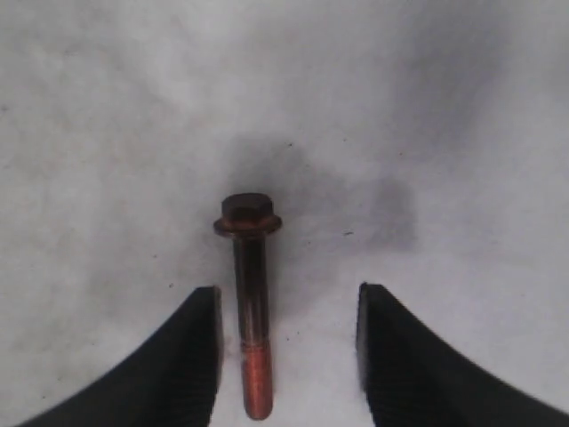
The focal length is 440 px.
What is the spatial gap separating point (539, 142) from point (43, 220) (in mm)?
136

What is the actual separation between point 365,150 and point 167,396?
0.254 ft

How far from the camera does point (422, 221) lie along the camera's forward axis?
0.410 ft

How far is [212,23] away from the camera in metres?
0.110

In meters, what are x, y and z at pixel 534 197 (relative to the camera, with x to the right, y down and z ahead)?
(0.070, 0.001, 0.125)

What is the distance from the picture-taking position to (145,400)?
6.7 centimetres

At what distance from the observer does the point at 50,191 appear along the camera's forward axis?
0.118 metres

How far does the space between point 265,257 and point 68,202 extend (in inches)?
2.16

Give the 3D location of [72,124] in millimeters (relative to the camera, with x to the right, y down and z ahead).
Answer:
(-55, -18, 114)

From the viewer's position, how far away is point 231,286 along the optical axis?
0.127m

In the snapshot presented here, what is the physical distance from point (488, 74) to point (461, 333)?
0.248 ft

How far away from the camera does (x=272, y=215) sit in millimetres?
116

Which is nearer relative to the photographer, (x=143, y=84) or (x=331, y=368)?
(x=143, y=84)

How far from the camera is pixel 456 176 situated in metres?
0.122

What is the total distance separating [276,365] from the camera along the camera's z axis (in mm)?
133

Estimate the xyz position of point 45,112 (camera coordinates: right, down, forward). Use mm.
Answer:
(-61, -21, 113)

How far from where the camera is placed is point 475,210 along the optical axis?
0.125 meters

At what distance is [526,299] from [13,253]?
0.148 m

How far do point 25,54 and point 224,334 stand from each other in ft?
0.300

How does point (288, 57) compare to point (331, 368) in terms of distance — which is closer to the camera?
point (288, 57)

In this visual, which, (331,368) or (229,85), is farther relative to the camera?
(331,368)
